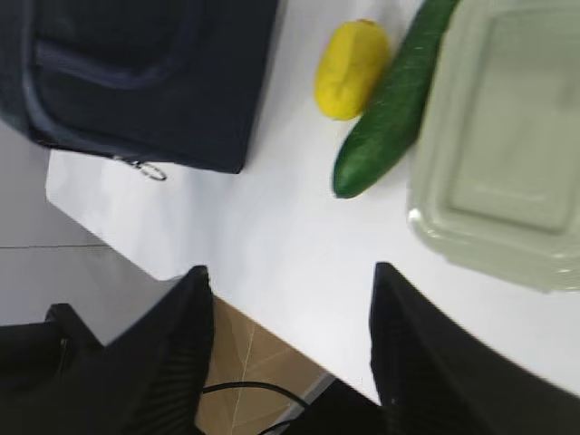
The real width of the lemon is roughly 4.2 centimeters.
